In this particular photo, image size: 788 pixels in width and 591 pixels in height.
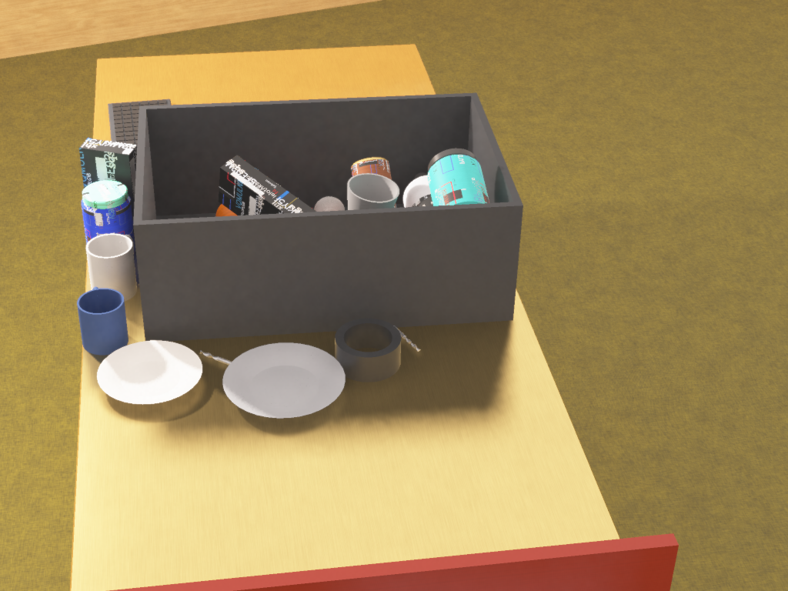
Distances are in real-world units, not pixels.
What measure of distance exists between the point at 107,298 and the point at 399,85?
103.8 cm

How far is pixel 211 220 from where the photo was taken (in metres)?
2.046

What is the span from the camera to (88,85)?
16.091 feet

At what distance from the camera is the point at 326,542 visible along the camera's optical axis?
179.5 cm

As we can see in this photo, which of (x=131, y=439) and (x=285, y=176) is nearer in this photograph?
(x=131, y=439)

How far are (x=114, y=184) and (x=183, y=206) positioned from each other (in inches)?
7.17

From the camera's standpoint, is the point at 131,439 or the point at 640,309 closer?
the point at 131,439

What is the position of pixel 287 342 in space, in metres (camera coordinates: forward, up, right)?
(2.132, -0.075, -0.169)

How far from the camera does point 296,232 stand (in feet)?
6.810

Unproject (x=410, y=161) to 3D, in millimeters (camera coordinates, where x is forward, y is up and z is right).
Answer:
(2476, 247, 30)

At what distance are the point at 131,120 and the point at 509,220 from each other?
988 millimetres

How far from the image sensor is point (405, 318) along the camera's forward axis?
219.5cm

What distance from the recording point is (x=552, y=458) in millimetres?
1945

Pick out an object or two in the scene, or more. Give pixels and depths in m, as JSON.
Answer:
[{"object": "mug", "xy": [112, 263], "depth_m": 2.199}, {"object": "plate", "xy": [284, 380], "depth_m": 2.075}]

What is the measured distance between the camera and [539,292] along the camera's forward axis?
386.3 cm

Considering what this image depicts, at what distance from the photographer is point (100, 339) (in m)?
2.108

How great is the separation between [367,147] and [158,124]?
376mm

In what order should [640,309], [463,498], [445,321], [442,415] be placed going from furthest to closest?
[640,309], [445,321], [442,415], [463,498]
